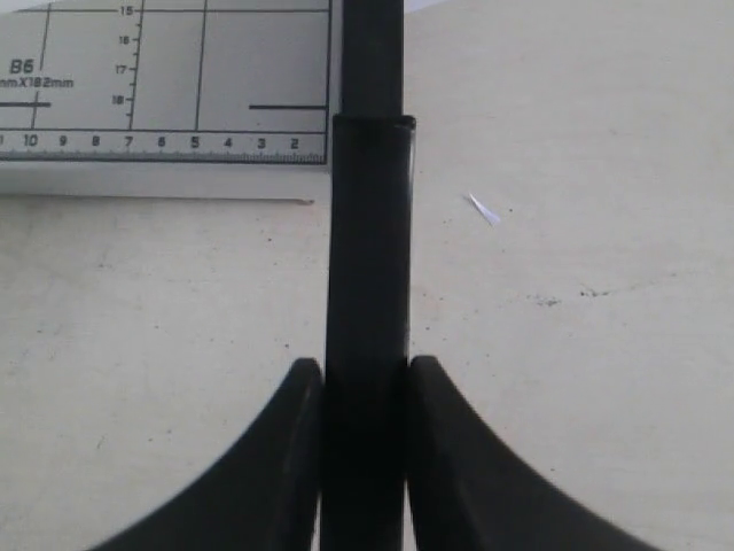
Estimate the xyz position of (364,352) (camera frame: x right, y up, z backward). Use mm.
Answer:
(0, -19, -104)

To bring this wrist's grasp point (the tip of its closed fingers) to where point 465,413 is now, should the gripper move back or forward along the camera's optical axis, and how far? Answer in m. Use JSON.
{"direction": "back", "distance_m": 0.033}

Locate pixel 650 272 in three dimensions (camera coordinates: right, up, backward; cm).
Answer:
(9.6, -0.8, -19.1)

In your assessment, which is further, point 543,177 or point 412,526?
point 543,177

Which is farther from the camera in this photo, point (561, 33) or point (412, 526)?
point (561, 33)

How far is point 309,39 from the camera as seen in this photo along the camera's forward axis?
171mm

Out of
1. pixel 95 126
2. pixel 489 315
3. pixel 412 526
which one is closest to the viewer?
pixel 412 526

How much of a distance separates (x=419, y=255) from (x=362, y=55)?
95 millimetres

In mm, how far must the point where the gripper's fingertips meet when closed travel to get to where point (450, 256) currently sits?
86

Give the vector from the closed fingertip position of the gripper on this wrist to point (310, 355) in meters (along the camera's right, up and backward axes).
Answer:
(-0.018, -0.004, -0.071)

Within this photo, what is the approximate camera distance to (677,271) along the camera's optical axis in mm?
191

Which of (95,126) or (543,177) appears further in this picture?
(543,177)

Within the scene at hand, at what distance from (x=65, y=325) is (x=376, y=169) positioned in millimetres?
145

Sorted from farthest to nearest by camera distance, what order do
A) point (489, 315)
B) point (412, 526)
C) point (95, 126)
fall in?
point (489, 315)
point (95, 126)
point (412, 526)

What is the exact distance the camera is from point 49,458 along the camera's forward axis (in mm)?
190

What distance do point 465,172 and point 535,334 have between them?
0.06 m

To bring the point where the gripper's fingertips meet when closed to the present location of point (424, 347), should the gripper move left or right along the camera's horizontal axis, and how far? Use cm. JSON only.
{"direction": "right", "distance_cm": 2.1}

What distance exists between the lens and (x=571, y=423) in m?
0.18

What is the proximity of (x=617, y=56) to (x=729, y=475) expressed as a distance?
145mm

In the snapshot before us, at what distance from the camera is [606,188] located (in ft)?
0.65

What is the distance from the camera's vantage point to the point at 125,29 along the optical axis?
17.5cm

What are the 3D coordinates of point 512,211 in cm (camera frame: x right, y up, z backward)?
(5.1, 1.3, -19.7)

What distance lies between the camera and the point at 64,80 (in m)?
0.17

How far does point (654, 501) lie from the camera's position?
0.588 ft

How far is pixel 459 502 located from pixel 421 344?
0.12 meters

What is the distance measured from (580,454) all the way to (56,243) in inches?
7.54

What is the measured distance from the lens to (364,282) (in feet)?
0.35
